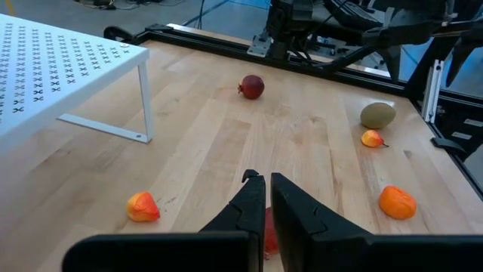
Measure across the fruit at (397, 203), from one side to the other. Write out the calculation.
Physical span ≈ 3.7 cm
Opposite edges: (390, 216), (404, 191)
Apparent span = √((404 - 390)² + (216 - 191)²) = 29 px
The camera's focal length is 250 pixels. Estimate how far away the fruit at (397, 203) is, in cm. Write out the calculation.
Distance from the camera = focal length · physical span / apparent span = 250 · 3.7 / 29 = 31.9 cm
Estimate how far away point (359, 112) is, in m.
0.533
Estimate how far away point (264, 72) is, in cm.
62.2
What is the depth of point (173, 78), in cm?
52.0
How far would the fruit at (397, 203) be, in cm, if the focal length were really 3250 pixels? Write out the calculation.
Distance from the camera = focal length · physical span / apparent span = 3250 · 3.7 / 29 = 414.7 cm
